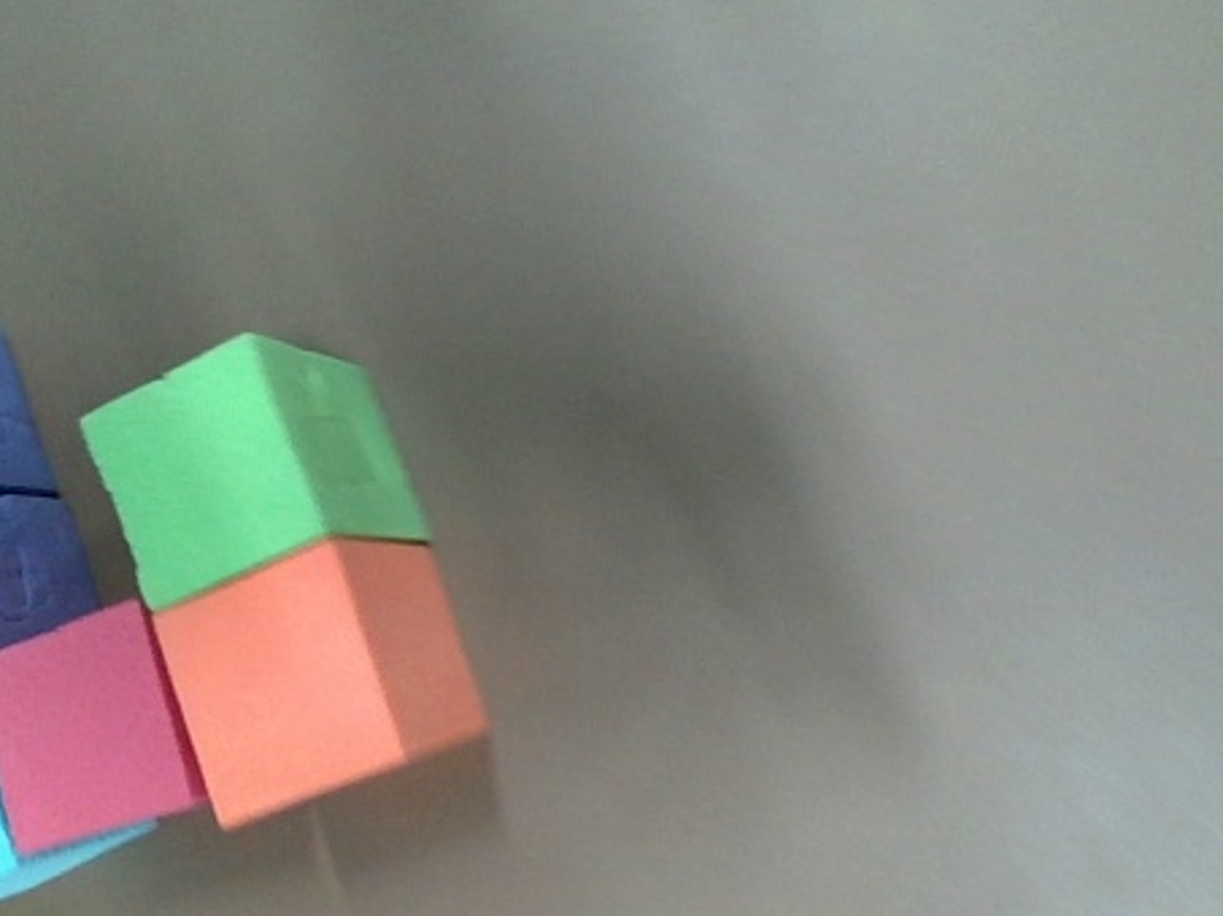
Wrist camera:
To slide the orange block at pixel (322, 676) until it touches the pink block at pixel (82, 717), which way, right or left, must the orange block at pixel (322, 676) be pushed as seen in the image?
left
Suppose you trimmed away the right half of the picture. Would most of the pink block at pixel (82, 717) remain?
yes
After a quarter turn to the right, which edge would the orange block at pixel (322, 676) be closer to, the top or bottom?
top
